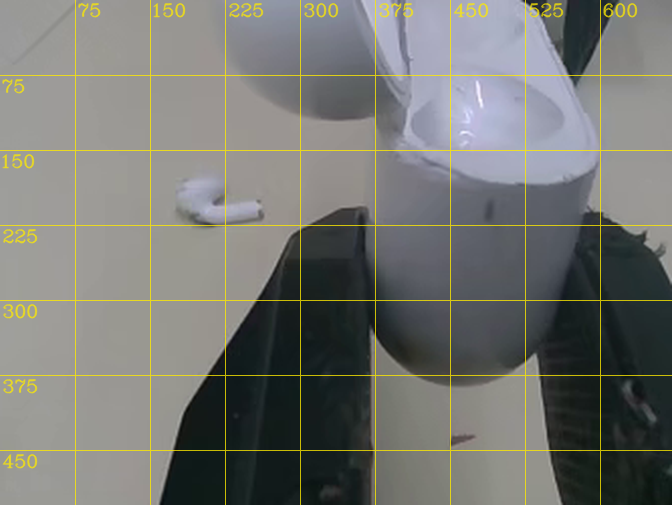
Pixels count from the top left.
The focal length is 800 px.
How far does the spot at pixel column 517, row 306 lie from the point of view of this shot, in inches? 3.0 in
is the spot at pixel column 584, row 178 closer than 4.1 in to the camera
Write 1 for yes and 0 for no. 1
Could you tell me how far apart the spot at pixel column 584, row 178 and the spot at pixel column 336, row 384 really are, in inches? 1.1 in
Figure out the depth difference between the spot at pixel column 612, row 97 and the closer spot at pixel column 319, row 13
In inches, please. 9.2 in
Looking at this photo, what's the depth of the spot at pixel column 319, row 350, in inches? 2.6 in
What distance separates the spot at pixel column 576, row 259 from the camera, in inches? 3.0 in
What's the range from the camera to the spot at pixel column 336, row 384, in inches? 2.5 in
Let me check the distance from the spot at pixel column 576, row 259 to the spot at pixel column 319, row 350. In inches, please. 1.1 in
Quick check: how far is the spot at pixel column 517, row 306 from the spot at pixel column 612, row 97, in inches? 9.7 in
